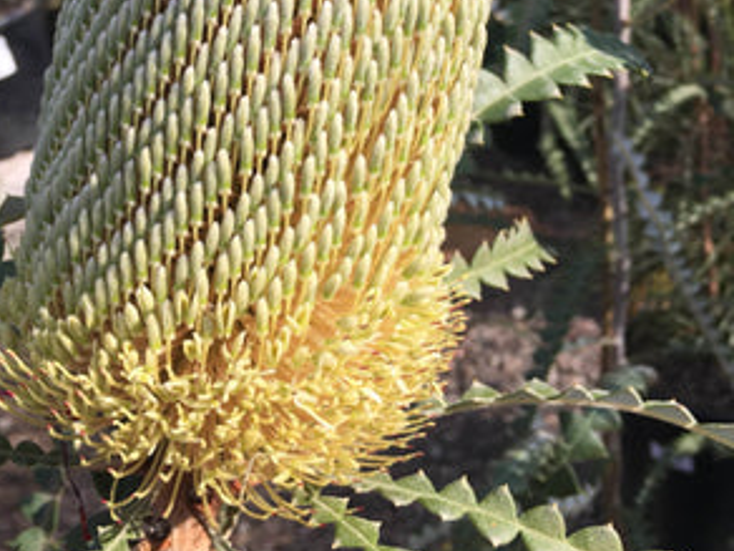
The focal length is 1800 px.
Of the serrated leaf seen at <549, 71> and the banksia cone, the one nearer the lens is the banksia cone.
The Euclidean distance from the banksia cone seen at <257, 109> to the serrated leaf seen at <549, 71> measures 12.0 centimetres.
